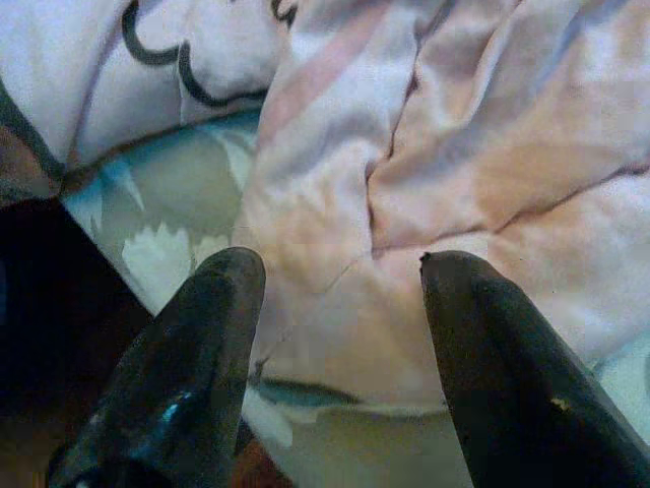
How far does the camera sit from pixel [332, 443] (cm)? around 12.8 centimetres
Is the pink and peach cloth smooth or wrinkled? Wrinkled, with several creases
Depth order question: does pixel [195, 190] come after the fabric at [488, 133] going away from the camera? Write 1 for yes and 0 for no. 1
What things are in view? Patterned fabrics and two dark gripper fingers
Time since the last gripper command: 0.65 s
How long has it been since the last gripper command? It has been 0.65 s since the last gripper command.
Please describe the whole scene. Two dark gripper fingers reach in from the bottom of the photo over soft fabric. A pale pink and peach cloth lies in the middle, with a white piece bearing dark curved lines at the upper left and a greenish floral fabric underneath. The left edge of the scene falls into dark shadow.
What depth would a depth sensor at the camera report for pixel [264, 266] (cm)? around 11.3 centimetres
